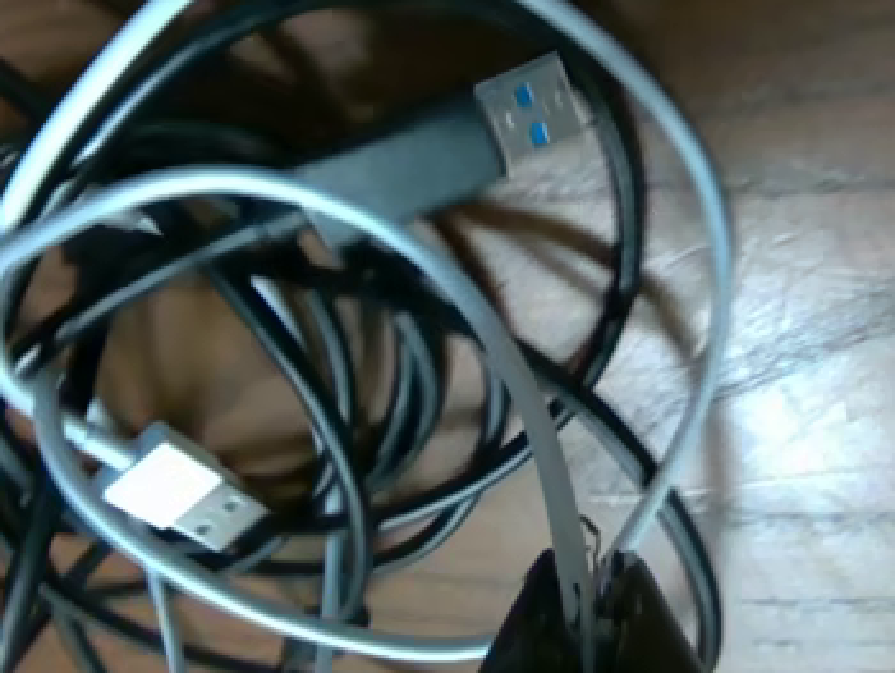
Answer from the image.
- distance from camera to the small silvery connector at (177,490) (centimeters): 14.8
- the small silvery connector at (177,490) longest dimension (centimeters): 2.4
